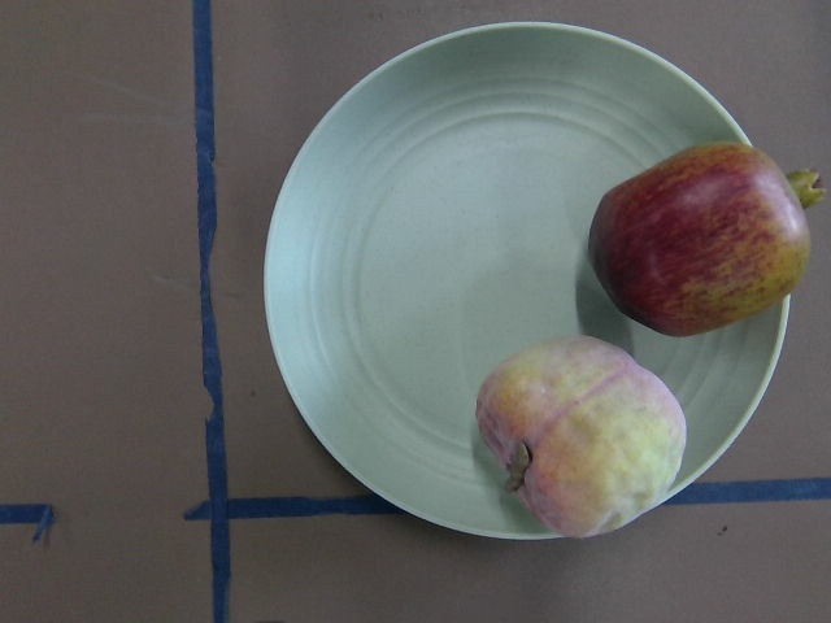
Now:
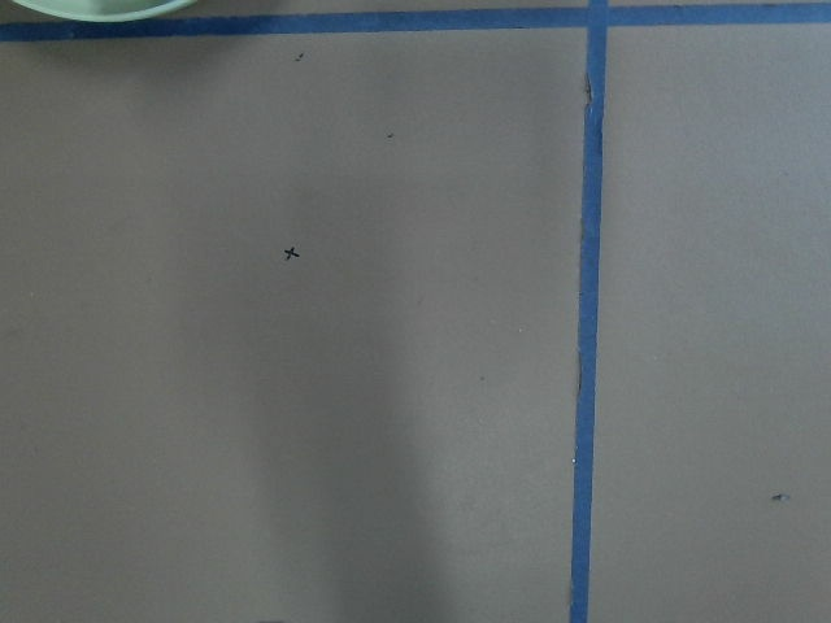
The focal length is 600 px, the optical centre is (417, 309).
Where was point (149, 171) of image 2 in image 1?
out of view
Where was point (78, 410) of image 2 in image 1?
out of view
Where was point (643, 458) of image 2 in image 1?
out of view
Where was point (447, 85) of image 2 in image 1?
out of view
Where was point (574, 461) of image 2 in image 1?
out of view
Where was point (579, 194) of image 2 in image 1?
out of view
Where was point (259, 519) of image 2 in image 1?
out of view
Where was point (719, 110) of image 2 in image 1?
out of view
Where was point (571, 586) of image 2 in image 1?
out of view
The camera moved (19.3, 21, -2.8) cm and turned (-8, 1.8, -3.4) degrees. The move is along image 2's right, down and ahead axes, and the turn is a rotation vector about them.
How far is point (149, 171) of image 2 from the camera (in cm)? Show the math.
Match in image 1: out of view, so can't triangulate
Depth by eye ≈ 34.0 cm
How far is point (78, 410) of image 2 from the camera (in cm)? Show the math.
Match in image 1: out of view, so can't triangulate
Depth by eye ≈ 35.7 cm
